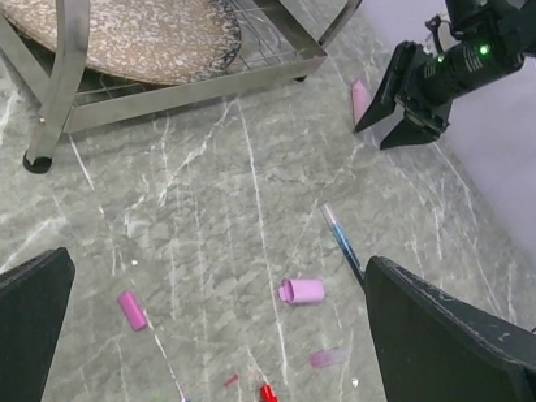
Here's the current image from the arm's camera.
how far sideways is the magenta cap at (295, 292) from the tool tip 6.0cm to the right, more or less.
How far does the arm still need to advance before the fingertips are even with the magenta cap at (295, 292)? About 16.8cm.
